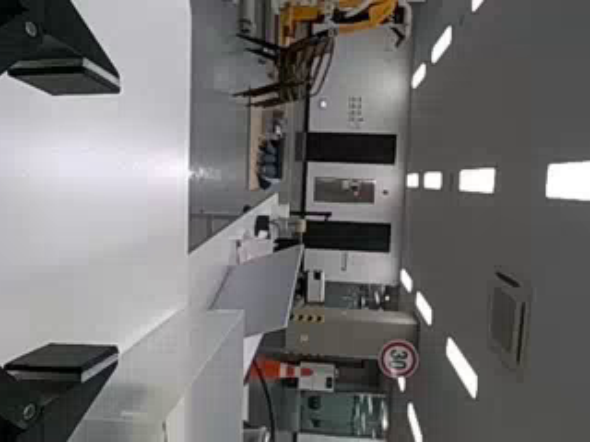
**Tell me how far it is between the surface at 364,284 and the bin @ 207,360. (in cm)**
approx. 1070.2 centimeters

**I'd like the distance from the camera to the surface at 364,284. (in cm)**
approx. 1079.7 centimeters

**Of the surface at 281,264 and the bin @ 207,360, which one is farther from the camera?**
the surface at 281,264

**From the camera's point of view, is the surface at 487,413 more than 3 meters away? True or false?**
true

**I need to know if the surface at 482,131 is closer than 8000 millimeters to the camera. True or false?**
true

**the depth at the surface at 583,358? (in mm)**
approx. 2696 millimeters

